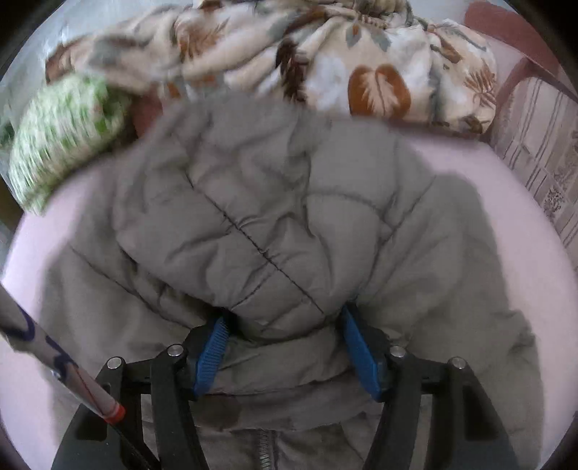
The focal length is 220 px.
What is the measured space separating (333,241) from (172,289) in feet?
0.290

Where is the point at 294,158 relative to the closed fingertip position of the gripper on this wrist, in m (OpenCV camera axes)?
(0.005, -0.096, 0.007)

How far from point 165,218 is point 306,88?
0.323 meters

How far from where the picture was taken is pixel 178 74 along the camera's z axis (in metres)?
0.233

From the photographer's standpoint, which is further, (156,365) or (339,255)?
(339,255)

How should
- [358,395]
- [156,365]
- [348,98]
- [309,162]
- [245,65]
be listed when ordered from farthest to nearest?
1. [348,98]
2. [245,65]
3. [309,162]
4. [358,395]
5. [156,365]

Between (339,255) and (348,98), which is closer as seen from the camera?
(339,255)

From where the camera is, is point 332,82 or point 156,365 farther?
point 332,82

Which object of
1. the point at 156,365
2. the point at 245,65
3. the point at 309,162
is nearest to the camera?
the point at 156,365

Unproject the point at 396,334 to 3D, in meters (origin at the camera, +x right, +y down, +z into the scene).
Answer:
(0.060, 0.046, 0.104)

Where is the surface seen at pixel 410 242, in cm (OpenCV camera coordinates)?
(7.3, -0.4, 11.5)

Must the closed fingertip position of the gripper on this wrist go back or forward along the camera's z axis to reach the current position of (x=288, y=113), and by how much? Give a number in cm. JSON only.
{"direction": "forward", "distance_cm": 2.5}

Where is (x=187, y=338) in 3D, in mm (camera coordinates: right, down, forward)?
(-41, 37, 81)

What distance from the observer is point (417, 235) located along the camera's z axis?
0.116m

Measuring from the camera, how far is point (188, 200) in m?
0.108

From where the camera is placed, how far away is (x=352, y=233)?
107 mm

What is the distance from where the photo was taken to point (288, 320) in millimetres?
100

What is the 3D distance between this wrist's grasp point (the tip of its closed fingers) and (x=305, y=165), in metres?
0.093

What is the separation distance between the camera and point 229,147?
132 millimetres

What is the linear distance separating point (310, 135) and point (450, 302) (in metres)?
0.149

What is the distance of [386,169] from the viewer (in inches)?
5.01

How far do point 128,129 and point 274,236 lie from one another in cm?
47.1

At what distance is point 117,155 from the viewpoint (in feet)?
1.143

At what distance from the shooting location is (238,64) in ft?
0.825

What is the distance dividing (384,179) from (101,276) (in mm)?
183

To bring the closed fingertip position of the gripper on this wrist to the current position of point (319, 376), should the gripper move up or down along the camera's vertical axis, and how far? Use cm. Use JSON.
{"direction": "down", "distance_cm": 2.6}

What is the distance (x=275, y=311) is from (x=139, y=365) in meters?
0.066
